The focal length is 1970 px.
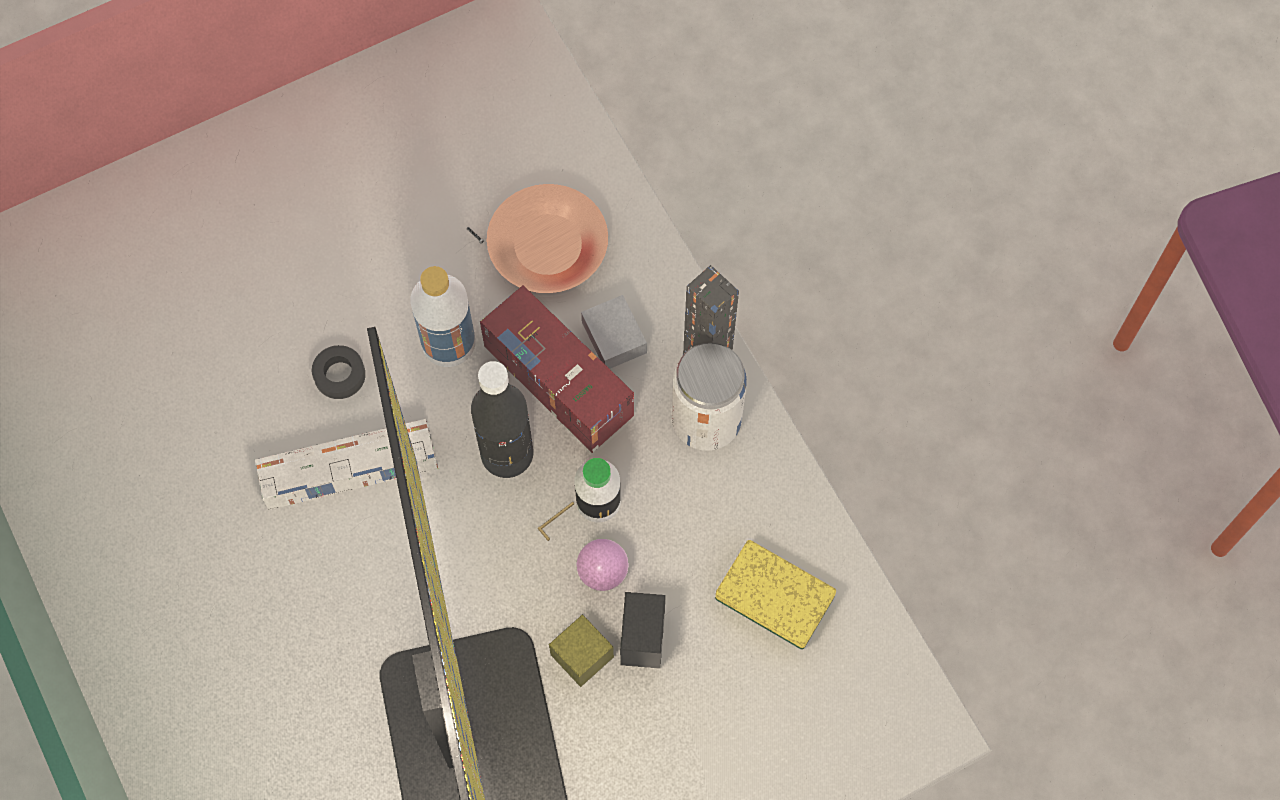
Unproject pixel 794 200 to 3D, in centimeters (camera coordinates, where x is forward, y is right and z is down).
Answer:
(339.9, 26.7, -34.4)

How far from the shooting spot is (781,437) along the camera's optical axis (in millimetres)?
2236

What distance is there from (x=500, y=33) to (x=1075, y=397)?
1.299 meters

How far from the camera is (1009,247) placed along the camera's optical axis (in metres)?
3.365

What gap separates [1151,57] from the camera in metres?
3.505

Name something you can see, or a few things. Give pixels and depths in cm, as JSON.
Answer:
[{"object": "bottle", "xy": [501, 423], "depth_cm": 207.7}, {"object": "ball", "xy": [602, 564], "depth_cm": 212.2}]

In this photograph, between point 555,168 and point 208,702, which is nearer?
point 208,702

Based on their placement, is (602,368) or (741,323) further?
(741,323)

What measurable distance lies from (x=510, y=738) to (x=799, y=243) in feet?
4.841

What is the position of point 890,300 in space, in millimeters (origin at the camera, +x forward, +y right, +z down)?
(3328, 423, -168)

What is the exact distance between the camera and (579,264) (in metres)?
2.308

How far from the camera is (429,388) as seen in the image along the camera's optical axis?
2258 millimetres

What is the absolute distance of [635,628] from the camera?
2.083m

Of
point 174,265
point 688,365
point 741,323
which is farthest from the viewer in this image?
point 741,323

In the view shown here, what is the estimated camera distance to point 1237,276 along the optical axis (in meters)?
2.837

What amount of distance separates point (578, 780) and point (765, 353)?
1323mm

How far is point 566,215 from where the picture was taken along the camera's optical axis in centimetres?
233.4

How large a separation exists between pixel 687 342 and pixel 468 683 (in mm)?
451
